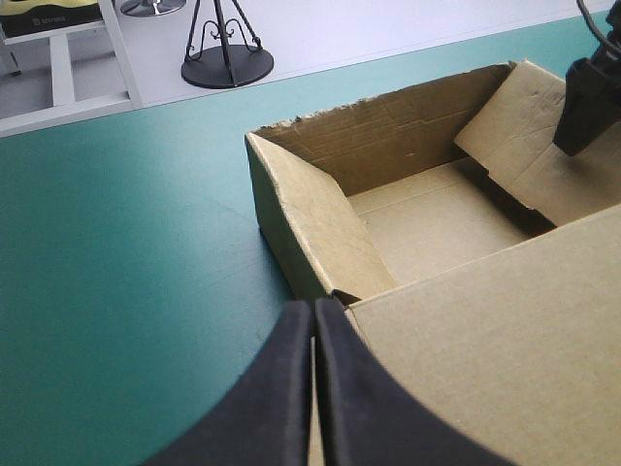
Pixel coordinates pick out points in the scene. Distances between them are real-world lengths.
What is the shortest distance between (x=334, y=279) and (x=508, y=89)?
0.303 m

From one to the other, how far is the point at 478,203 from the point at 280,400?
1.407 feet

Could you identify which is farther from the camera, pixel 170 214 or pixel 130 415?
pixel 170 214

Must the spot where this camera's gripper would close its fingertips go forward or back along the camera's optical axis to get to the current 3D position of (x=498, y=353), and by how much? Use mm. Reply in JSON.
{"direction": "forward", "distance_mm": 128}

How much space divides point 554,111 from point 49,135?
1.905ft

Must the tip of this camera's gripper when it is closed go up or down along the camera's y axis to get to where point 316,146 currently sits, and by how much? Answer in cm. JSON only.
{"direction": "up", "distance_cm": 8.9}

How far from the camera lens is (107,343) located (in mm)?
374

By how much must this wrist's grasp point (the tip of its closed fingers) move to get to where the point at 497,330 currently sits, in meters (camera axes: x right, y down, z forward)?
(0.099, 0.033, 0.136)

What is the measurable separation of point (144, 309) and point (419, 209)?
0.871 feet

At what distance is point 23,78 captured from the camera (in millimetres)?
3078

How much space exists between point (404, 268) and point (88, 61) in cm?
326.7

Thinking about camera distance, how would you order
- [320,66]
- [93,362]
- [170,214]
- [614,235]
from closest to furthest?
[614,235]
[93,362]
[170,214]
[320,66]

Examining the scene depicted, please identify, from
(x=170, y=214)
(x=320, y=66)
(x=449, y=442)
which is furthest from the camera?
(x=320, y=66)

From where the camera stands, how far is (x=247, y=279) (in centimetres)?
41.4

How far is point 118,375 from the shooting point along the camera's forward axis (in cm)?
35.3

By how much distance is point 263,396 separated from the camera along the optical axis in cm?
7.6

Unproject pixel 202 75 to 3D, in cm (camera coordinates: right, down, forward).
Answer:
(-63.7, -81.6, 293.5)

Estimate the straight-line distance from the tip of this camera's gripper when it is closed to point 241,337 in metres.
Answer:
0.264

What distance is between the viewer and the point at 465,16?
3265mm

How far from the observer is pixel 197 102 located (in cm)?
66.6

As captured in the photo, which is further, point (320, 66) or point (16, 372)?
point (320, 66)

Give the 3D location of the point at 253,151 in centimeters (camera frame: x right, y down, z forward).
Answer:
(-4.2, -4.5, 38.1)

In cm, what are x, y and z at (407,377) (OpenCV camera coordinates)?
(5.0, 8.3, 23.9)

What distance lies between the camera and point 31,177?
1.813ft

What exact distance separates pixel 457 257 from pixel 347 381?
358 millimetres

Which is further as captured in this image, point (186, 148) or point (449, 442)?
point (186, 148)

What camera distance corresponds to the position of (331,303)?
0.113 metres
